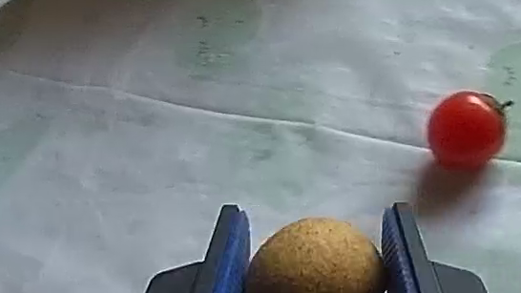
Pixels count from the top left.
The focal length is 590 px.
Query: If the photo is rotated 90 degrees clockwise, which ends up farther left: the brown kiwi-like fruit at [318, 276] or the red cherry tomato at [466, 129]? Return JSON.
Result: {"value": "the brown kiwi-like fruit"}
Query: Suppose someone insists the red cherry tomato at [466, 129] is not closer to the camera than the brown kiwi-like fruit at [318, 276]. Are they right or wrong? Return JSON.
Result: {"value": "right"}
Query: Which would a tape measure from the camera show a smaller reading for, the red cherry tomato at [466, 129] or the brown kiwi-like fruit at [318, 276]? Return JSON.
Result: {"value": "the brown kiwi-like fruit"}
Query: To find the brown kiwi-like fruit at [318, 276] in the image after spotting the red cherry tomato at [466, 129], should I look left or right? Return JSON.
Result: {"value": "left"}
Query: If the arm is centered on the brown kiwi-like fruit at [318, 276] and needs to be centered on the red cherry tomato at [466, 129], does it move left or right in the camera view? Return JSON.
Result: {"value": "right"}
